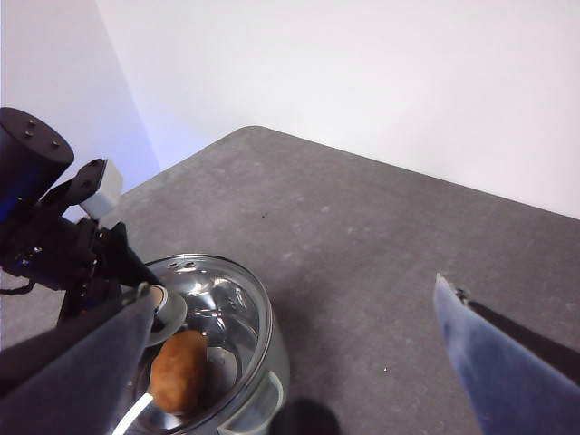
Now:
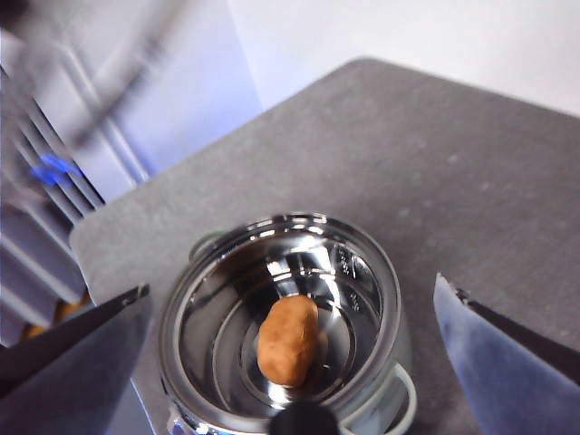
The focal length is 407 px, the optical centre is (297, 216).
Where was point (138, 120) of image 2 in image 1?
hidden
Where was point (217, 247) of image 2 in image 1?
hidden
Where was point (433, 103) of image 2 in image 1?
[309, 164]
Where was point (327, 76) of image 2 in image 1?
[220, 141]
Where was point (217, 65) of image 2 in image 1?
[115, 130]
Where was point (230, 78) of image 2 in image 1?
[128, 142]
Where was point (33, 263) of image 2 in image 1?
out of view
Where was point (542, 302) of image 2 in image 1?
[392, 317]
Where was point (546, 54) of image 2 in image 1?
[388, 126]
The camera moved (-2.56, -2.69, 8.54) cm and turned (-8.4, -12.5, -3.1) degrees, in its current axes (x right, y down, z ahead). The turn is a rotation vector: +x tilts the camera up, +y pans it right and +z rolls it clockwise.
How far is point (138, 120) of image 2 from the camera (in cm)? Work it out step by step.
Match in image 1: hidden, so can't triangulate
Estimated depth ≈ 142.1 cm
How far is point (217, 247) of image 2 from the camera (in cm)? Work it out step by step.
Match in image 1: hidden, so can't triangulate
Estimated depth ≈ 45.3 cm
